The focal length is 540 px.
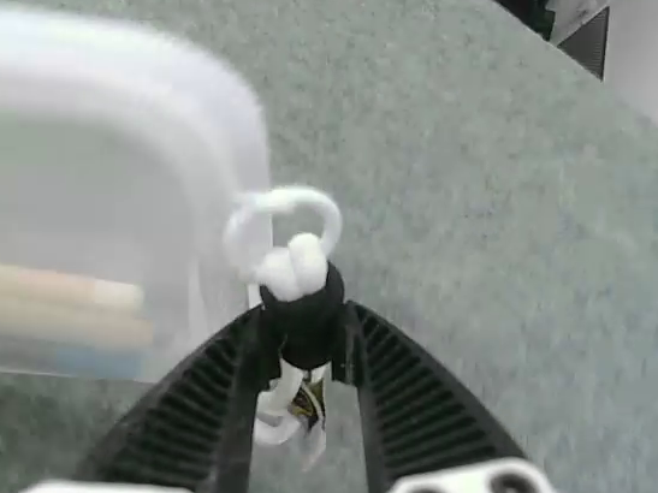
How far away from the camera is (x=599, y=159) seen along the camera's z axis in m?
0.414

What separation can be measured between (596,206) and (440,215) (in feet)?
0.468

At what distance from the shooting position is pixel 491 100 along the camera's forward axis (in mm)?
380

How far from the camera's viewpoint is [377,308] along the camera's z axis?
0.958 ft

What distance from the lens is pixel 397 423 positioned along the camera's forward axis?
3.57 inches

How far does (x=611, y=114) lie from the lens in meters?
0.439

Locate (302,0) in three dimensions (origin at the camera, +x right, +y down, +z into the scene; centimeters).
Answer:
(-1.6, -15.1, 33.3)

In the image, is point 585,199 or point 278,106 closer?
point 278,106

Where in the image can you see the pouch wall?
[94,171]

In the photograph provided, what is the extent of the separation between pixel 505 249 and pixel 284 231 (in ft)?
0.488

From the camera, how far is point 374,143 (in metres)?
0.324

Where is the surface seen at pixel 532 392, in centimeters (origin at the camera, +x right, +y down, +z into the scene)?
(11.9, 8.5, 31.9)

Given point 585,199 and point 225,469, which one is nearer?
point 225,469

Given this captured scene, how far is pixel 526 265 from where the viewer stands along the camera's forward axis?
34.8cm

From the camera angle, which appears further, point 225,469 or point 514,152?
point 514,152

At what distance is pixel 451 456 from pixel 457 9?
38.0 centimetres

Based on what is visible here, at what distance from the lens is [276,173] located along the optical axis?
0.290 m

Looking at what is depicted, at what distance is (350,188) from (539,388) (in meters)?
0.163
